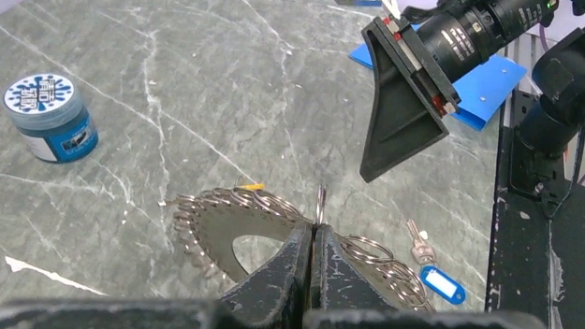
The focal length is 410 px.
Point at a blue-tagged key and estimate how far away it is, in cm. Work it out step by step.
Location: (437, 280)
Opposite edges: (421, 269), (464, 299)
Size in pixels = √((464 - 421)² + (299 - 269)²) = 52 px
Physical size ≈ 5.0 cm
Depth = focal length · physical size / size in pixels = 410 · 5.0 / 52 = 39.4 cm
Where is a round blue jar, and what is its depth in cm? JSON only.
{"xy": [43, 101], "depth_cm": 38.2}
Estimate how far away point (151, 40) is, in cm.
56.7
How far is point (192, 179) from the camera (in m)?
0.436
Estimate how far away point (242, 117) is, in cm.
50.2
